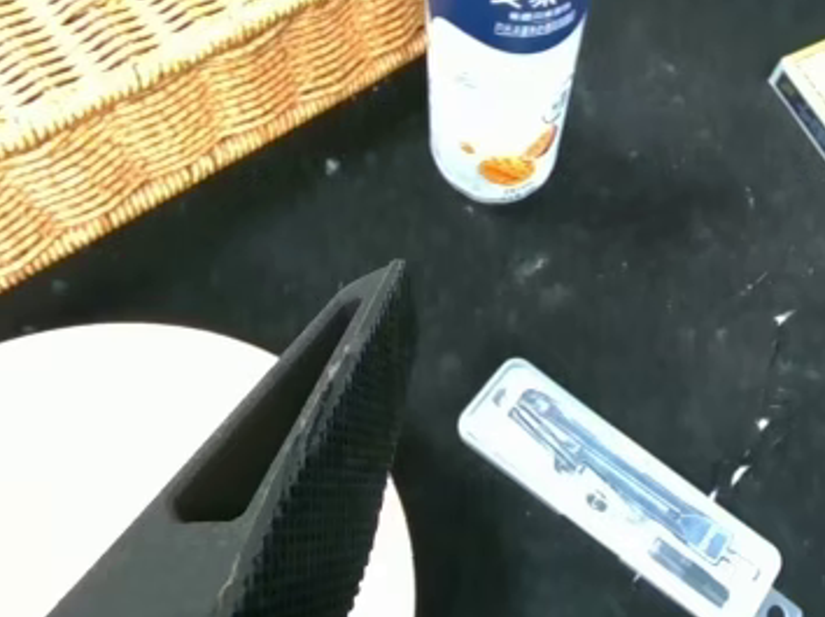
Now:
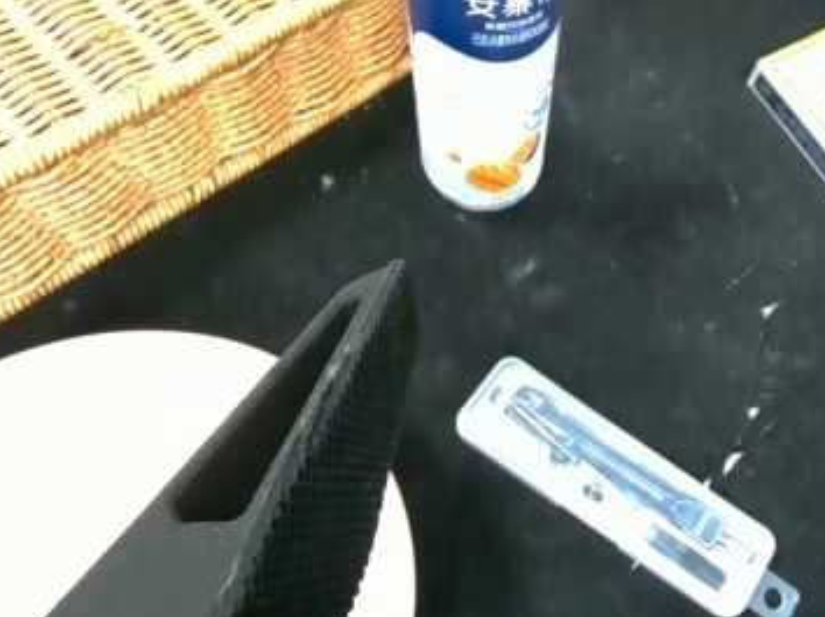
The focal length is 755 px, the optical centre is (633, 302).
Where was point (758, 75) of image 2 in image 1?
[781, 74]
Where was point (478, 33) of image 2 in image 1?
[502, 23]
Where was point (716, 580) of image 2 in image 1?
[719, 597]
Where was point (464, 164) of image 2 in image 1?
[477, 155]
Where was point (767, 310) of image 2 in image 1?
[780, 318]
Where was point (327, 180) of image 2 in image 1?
[331, 164]
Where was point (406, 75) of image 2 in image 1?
[418, 58]
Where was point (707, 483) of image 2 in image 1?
[713, 495]
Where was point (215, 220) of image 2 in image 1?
[214, 201]
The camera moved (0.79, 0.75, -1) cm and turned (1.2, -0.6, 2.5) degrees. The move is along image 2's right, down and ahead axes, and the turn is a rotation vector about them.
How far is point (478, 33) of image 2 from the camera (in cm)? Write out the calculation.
Same point in image 1: (502, 23)
Lens distortion: small
Corrected for the turn = (502, 23) rotated by (-1.2, 0.6, -2.5) degrees = (499, 47)
Shift in x = 499 - 478 = 21 px
Pixels from centre = 499 - 633 = -134 px
Depth = (focal length * move right - pixels from centre * move ahead) / shift = (755 * 0.79 - (-134) * (-1)) / 21 = (596.45 - 134) / 21 = 462.45 / 21 = 22.0 cm
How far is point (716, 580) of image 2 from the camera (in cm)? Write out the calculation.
Same point in image 1: (719, 597)
Lens distortion: small
Corrected for the turn = (719, 597) rotated by (-1.2, 0.6, -2.5) degrees = (741, 612)
Shift in y = 612 - 580 = 32 px
Pixels from centre = 612 - 302 = 310 px
Depth = (focal length * move down - pixels from centre * move ahead) / shift = (755 * 0.75 - 310 * (-1)) / 32 = (566.25 - (-310)) / 32 = 876.25 / 32 = 27.4 cm
